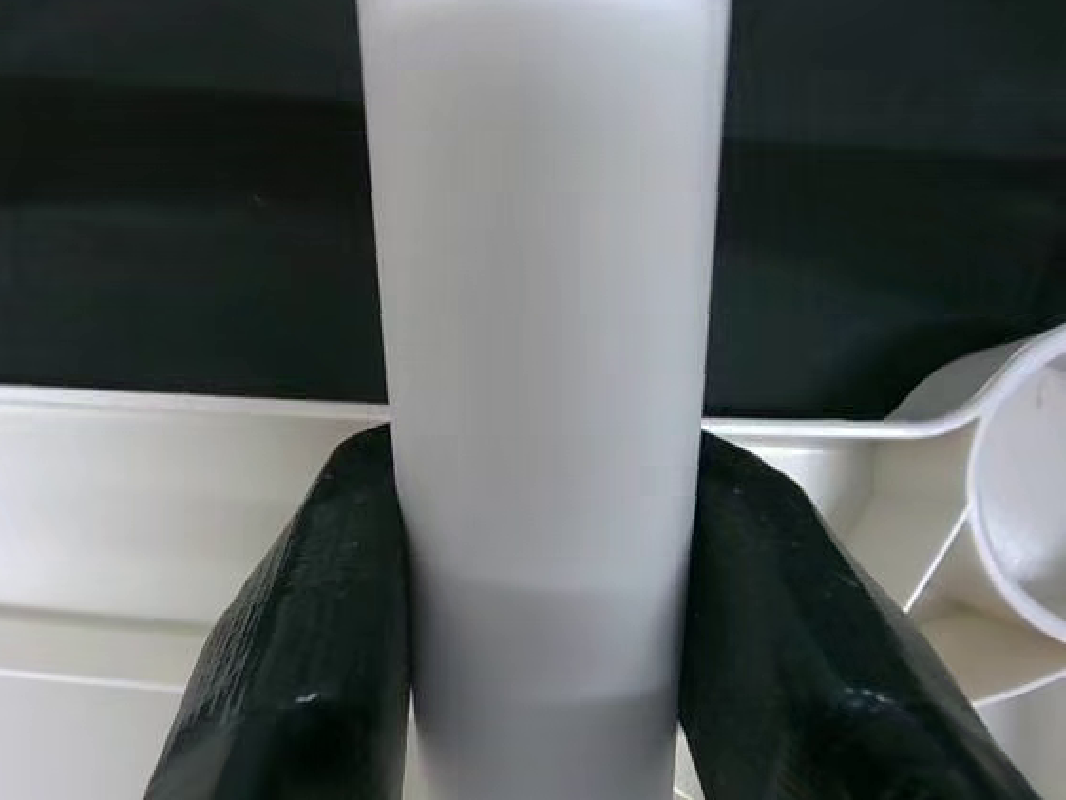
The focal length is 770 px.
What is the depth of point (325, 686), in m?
0.057
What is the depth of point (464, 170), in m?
0.061
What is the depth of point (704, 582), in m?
0.072
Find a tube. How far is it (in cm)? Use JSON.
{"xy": [544, 82], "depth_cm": 5.8}
